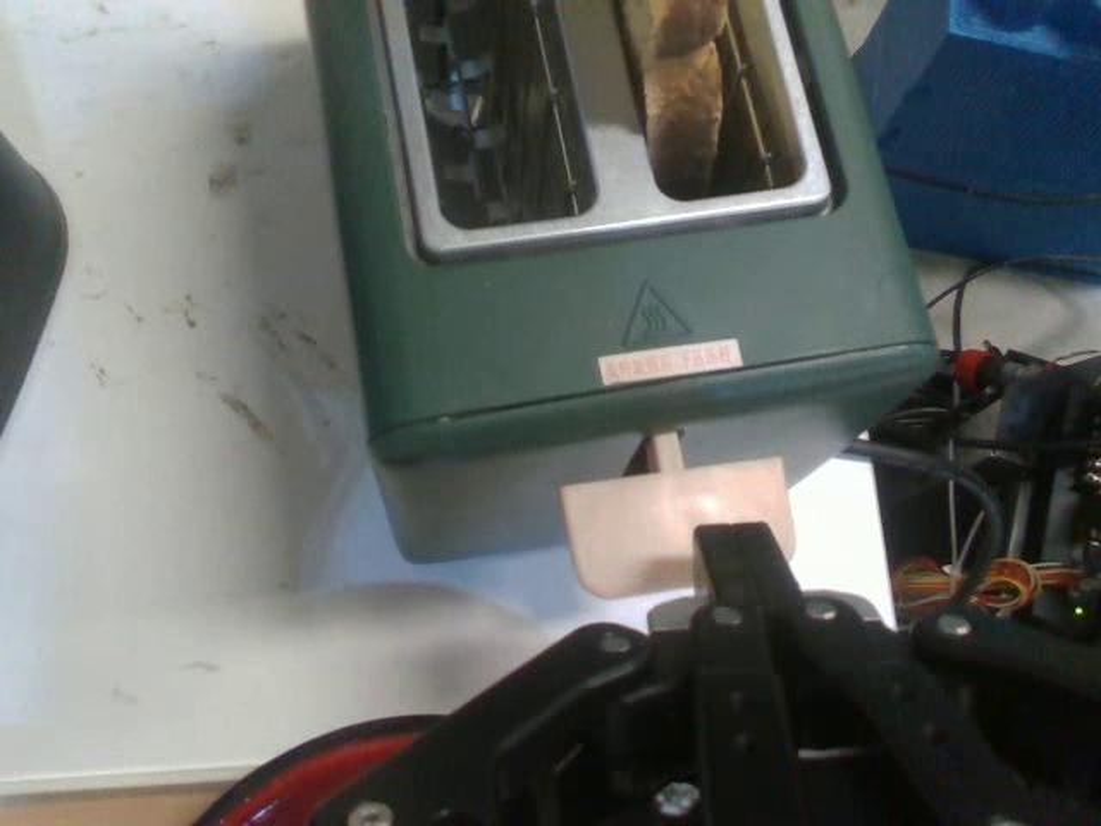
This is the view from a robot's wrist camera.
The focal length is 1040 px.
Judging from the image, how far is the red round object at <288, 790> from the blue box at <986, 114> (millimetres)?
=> 758
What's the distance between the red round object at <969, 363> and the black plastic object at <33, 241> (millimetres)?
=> 627
